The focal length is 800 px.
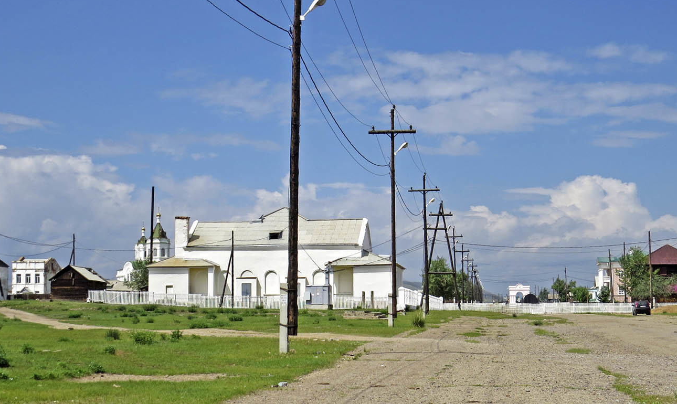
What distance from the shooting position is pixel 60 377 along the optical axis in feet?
45.4

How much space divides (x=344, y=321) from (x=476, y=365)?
22.9m

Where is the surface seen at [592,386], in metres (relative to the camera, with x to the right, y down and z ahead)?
(4.23, 3.07, 13.24)

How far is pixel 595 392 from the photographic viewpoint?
493 inches

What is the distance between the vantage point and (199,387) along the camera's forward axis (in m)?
12.9

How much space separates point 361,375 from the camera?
15.2 m

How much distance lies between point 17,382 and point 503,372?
350 inches

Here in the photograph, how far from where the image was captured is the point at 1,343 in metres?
21.4

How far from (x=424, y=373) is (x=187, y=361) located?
527 centimetres

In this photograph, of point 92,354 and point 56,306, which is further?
point 56,306

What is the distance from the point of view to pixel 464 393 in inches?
485

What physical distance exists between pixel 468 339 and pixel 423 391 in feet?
52.7

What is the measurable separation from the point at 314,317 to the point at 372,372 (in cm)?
2954

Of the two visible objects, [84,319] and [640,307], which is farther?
[640,307]

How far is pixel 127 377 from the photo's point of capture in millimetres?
14511

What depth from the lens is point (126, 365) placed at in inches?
634

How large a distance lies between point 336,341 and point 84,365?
10539 mm

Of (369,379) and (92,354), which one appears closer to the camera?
(369,379)

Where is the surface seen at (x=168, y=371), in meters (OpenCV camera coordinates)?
(-3.30, 3.29, 15.59)

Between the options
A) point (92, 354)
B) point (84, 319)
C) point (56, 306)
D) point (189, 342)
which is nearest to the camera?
point (92, 354)

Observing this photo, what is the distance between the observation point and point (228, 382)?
13.8 m

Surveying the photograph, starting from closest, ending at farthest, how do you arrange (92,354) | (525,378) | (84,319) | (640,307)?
(525,378)
(92,354)
(84,319)
(640,307)

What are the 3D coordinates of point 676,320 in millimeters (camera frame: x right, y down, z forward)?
(22463, 7868, 52830)
